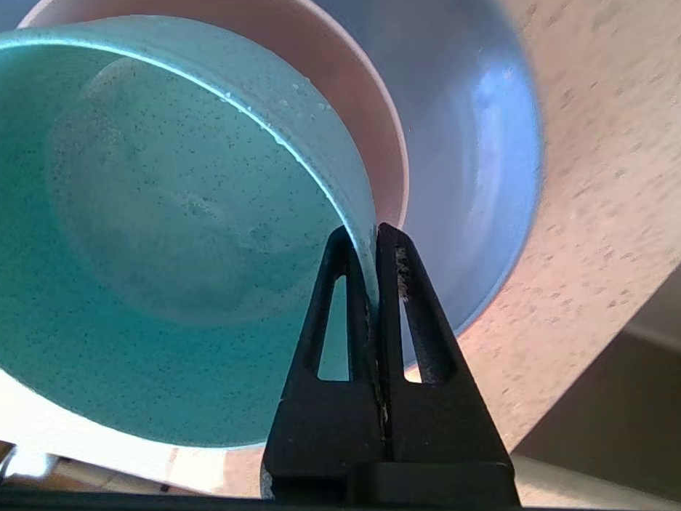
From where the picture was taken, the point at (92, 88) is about 14.6 centimeters away.
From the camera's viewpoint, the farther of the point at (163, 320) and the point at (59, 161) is the point at (163, 320).
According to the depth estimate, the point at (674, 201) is 21.1 centimeters from the camera.
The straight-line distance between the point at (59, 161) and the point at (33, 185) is 1.2 centimeters.
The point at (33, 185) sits 15.3 centimeters from the camera.
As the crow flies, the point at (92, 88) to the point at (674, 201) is 23.5 centimeters.
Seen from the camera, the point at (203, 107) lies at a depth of 15.2 centimeters.
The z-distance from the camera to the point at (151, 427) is 16.0 centimeters.
